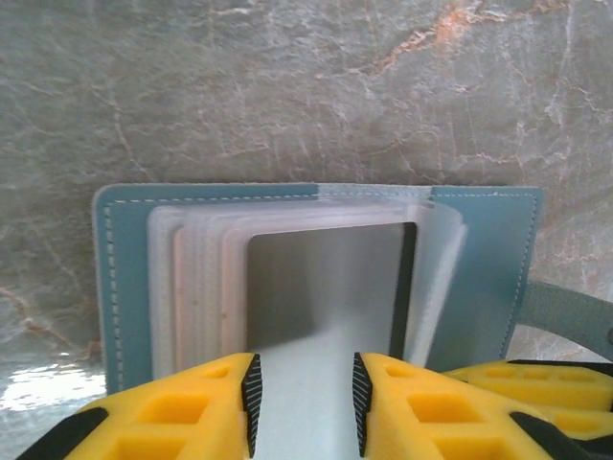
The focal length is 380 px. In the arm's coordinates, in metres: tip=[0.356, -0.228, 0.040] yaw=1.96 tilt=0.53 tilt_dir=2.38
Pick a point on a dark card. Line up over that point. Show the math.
Dark card: at (326, 278)
Where the gripper would land: (272, 332)
Offset right in the image ≈ 0.019 m
Offset up in the image ≈ 0.014 m
Image right, in the arm's axes = (cos(yaw), sin(yaw)) = (cos(1.96), sin(1.96)) = (-0.379, 0.925)
Image up, in the arm's axes = (-sin(yaw), cos(yaw)) = (-0.925, -0.379)
Move = offset right * image right + offset up * image up = 0.019 * (-0.379, 0.925) + 0.014 * (-0.925, -0.379) = (-0.020, 0.012) m
Target = tip + move = (0.356, -0.228) + (-0.020, 0.012) = (0.336, -0.216) m
Distance to move = sqrt((-0.020)^2 + 0.012^2) = 0.023 m
Already lined up (within 0.02 m)? 0.023 >= 0.02, so no
